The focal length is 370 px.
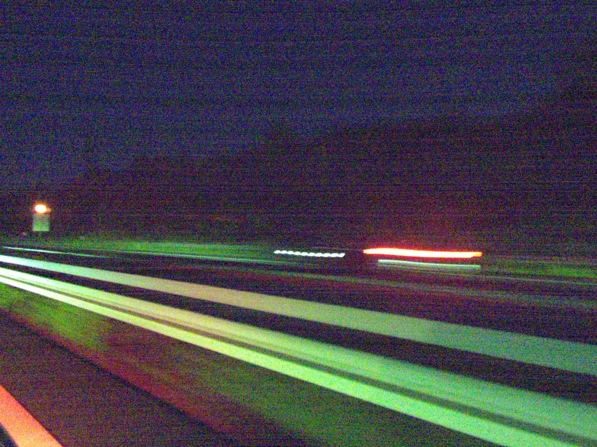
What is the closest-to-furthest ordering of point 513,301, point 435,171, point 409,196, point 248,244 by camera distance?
point 513,301
point 435,171
point 409,196
point 248,244

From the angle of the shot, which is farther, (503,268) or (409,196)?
(409,196)

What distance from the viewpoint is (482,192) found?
2473 centimetres

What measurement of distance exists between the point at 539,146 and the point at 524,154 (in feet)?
2.99

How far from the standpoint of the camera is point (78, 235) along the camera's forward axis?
191 ft

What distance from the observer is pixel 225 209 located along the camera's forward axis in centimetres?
3846

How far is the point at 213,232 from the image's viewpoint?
1558 inches

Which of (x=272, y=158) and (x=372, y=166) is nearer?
(x=372, y=166)

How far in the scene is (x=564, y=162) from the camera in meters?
22.8

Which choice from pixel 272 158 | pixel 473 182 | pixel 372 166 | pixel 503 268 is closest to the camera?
pixel 503 268

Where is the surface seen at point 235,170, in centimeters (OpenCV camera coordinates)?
(-693, -563, 4024)

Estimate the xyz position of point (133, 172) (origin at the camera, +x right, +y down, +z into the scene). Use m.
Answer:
(-26.21, -7.88, 57.31)

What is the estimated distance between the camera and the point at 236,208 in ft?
124

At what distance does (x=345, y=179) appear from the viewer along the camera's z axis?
3181 cm

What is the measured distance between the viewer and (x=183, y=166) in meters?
51.1

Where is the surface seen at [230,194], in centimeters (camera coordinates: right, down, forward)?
(-720, -294, 3871)

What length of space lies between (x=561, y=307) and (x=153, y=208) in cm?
5155

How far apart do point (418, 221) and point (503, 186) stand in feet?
18.4

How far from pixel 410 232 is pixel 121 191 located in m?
47.0

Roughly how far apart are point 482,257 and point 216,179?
34232 millimetres

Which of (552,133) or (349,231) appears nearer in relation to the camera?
(552,133)

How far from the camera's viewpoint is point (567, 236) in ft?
69.7

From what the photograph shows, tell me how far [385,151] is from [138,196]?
35.2m
